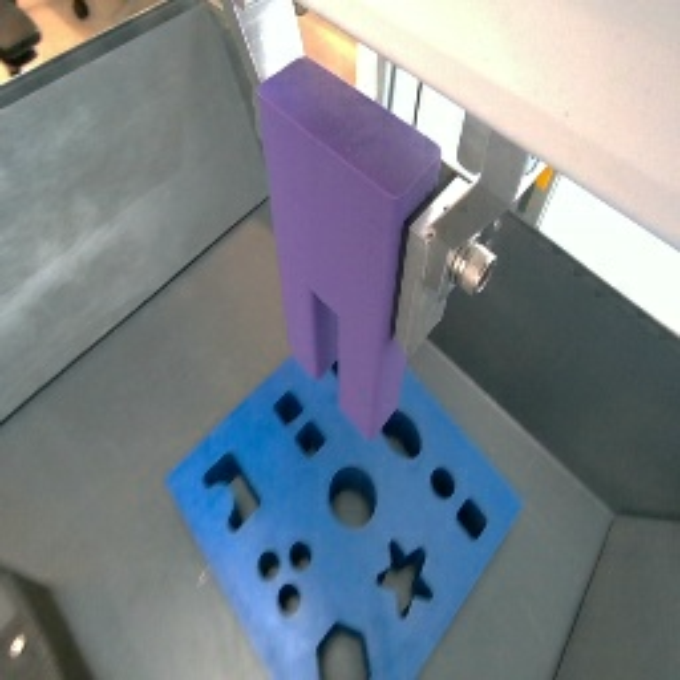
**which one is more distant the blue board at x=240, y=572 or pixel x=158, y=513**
Pixel x=158, y=513 is the farther one.

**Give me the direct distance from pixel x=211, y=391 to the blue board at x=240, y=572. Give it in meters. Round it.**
My estimate is 0.17 m.

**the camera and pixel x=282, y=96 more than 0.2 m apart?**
no

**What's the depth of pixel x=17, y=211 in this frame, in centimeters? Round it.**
The camera is 44 cm from pixel x=17, y=211.

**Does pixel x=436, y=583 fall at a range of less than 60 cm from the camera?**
yes

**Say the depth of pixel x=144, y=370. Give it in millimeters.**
Its depth is about 473 mm.

